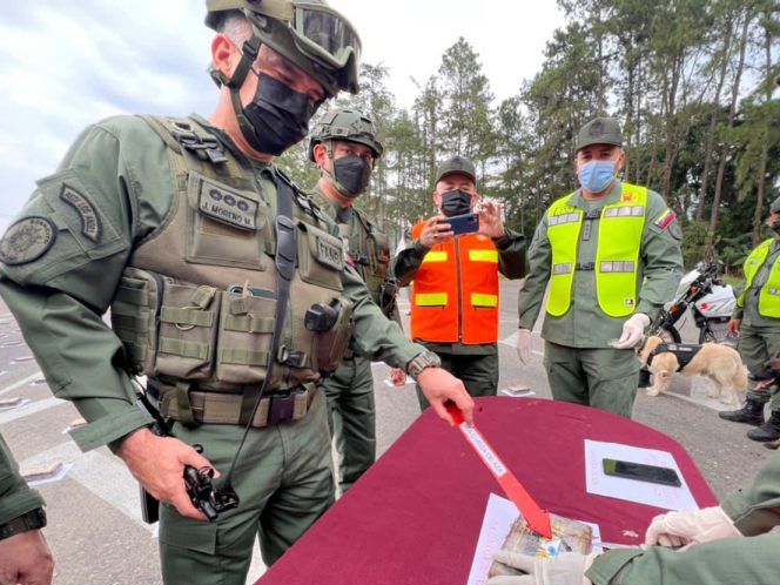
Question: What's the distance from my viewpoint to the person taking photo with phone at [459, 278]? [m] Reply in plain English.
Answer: Measured from the camera, the person taking photo with phone at [459, 278] is 1.826 m away.

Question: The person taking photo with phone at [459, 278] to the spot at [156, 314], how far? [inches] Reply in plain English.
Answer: The real-world distance between the person taking photo with phone at [459, 278] and the spot at [156, 314] is approximately 47.4 in.

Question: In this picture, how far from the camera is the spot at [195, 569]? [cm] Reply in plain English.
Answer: The depth of the spot at [195, 569] is 87.6 cm.

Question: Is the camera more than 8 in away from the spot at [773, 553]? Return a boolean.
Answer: True

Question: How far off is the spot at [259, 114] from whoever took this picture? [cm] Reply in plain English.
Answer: The spot at [259, 114] appears at a camera distance of 89.4 cm.

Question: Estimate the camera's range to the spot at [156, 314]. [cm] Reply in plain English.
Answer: The spot at [156, 314] lies at roughly 77.6 cm from the camera.

